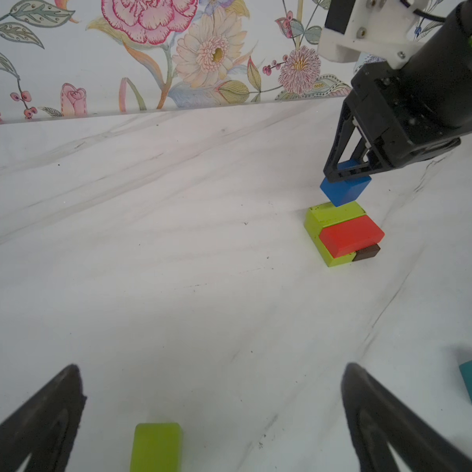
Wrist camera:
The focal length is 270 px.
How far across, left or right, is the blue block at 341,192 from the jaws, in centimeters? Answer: Right 13.5 cm.
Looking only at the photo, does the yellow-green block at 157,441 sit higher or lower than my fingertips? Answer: Lower.
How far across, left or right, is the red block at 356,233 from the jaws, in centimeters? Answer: Right 15.8 cm.
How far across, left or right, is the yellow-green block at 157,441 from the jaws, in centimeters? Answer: Left 3.5 cm.
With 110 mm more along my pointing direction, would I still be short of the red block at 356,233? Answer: Yep.
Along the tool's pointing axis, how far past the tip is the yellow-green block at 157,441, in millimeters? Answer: 36 mm.
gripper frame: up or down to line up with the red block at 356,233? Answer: Down.
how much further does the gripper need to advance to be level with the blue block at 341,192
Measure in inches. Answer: 7.7 in.
